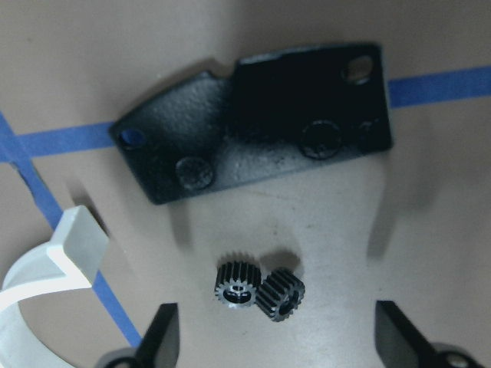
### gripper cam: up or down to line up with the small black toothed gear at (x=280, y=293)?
Up.

